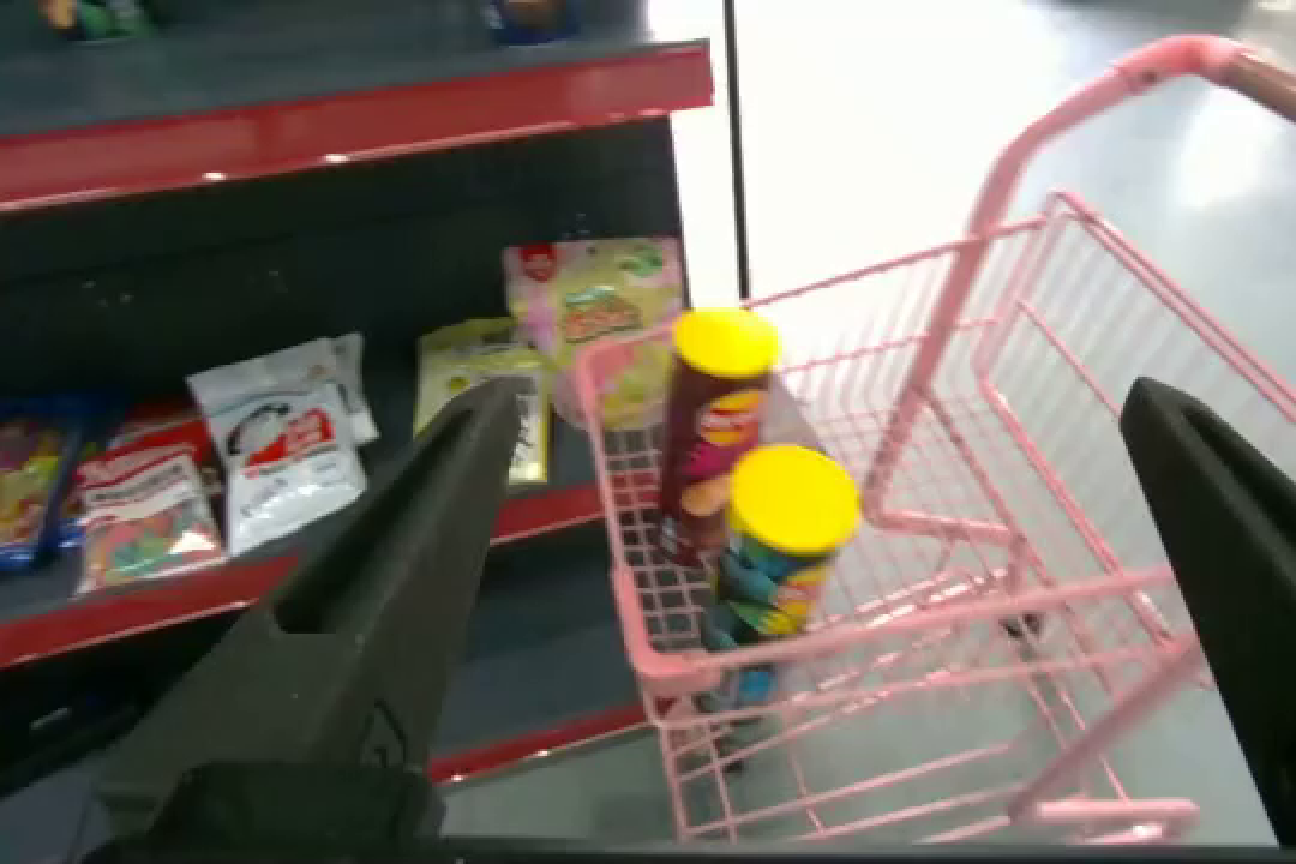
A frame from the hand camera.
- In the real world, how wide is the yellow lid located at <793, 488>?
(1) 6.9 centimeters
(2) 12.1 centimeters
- 1
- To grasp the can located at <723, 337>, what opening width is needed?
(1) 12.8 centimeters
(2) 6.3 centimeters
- 2
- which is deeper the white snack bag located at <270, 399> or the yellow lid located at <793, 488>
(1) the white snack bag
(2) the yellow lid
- 1
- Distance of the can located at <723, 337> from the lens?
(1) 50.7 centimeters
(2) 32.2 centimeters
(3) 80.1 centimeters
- 1
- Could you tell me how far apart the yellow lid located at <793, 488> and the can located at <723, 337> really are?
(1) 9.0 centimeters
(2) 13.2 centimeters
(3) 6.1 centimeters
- 2
